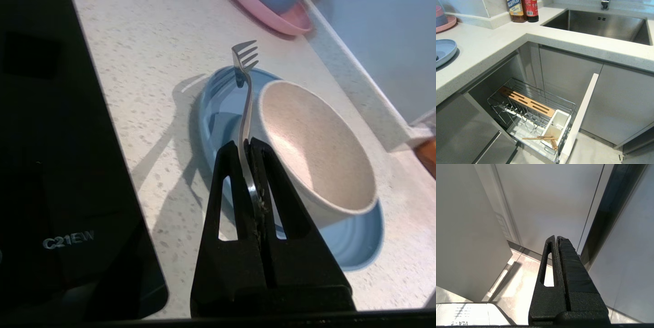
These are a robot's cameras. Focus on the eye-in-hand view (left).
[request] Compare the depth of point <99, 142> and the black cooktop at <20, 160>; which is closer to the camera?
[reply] The black cooktop at <20, 160>.
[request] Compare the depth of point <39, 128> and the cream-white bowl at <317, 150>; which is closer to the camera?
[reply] Point <39, 128>.
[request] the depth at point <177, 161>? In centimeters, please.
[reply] ~20.0 cm.
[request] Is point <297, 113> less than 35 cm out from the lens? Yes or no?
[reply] Yes.
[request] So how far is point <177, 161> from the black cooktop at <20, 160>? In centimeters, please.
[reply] ~9.0 cm.
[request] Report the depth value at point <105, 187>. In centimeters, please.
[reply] ~15.4 cm.
